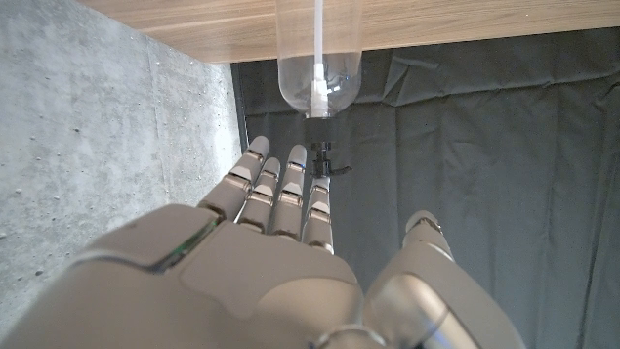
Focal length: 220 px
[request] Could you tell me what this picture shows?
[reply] A robotic hand reaches toward a clear pump bottle with a black top on a wooden surface, seen upside down, with a dark curtain and a grey concrete-like wall around it.
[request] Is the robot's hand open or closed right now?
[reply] The hand is open.
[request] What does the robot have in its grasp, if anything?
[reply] It isn't holding anything.
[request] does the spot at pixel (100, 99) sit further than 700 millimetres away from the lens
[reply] No.
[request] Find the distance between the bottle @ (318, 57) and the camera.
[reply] Approximately 165 millimetres.
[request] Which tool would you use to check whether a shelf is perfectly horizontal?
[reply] A spirit level
